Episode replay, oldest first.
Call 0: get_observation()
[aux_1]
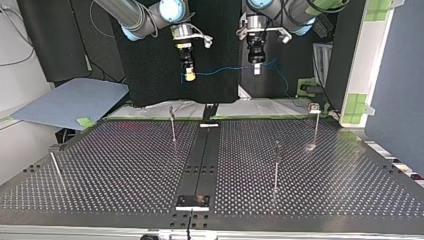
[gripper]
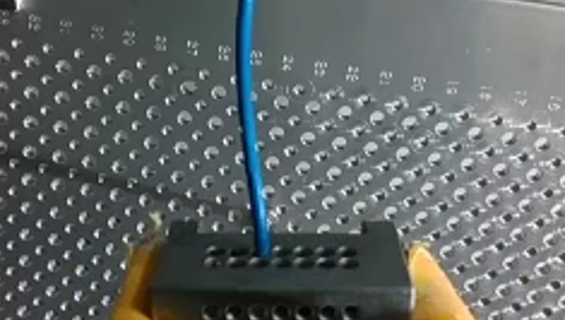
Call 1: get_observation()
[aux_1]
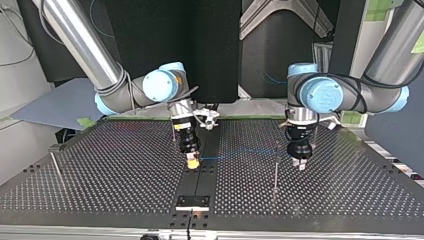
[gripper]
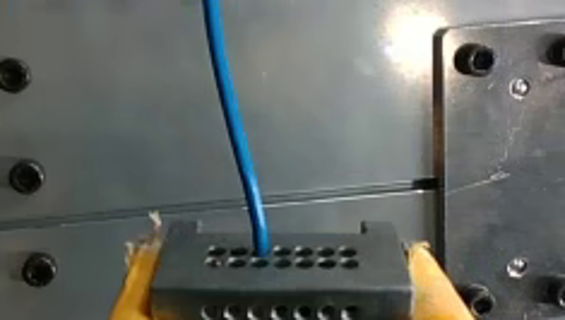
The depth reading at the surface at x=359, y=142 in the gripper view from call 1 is 23 cm.
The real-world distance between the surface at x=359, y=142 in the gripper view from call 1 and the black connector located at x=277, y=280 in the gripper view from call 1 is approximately 13 cm.
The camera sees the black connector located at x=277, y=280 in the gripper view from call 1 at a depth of 11 cm.
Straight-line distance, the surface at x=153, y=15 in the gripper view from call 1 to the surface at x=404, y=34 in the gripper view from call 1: 8 cm.
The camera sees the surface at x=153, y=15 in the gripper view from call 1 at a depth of 21 cm.
